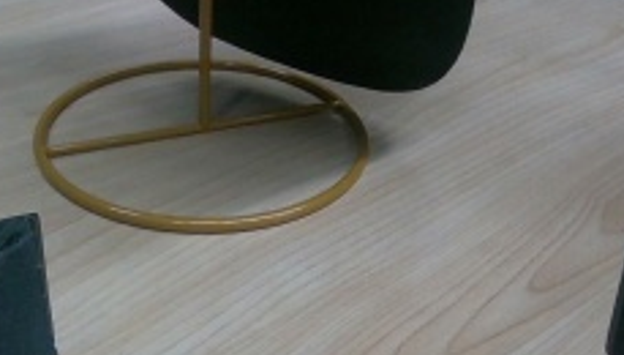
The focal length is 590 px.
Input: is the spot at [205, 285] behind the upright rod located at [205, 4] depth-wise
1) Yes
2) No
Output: 2
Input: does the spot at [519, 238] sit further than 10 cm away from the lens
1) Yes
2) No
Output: 1
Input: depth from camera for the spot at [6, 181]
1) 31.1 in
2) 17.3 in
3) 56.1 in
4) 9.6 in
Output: 4
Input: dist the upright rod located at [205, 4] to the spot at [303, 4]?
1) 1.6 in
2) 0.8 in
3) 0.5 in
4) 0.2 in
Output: 1
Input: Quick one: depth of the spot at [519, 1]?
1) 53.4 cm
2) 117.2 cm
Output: 1
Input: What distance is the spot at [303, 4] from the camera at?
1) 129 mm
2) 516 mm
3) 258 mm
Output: 3
